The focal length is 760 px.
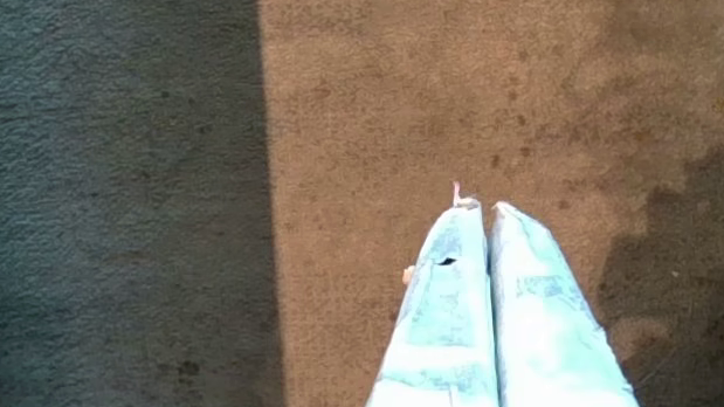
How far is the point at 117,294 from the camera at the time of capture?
1.833 ft

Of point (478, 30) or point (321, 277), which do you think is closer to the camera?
point (478, 30)

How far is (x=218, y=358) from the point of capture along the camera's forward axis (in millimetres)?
562

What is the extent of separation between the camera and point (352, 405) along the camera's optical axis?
56.0 centimetres

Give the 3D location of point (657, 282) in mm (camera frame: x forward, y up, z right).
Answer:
(522, -56, 208)

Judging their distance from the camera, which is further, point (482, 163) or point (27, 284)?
point (27, 284)

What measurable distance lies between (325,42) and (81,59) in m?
0.164

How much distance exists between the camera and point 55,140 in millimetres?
542

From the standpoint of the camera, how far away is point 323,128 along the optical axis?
525mm

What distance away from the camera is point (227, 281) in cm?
55.0

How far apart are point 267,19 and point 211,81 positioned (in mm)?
56

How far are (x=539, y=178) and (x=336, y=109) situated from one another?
0.145 metres

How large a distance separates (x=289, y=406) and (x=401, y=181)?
18.9 cm

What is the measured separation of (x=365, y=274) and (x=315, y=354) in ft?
0.237

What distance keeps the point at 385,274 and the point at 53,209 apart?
9.35 inches

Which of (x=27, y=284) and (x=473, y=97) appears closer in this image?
(x=473, y=97)

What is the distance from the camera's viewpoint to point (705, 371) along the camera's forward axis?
0.531m

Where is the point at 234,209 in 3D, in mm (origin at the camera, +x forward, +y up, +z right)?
(540, -6, -89)

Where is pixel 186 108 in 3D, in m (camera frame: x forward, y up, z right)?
(0.530, 0.062, -0.118)

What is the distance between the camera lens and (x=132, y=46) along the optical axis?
52.6 centimetres

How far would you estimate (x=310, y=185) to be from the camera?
1.748 ft
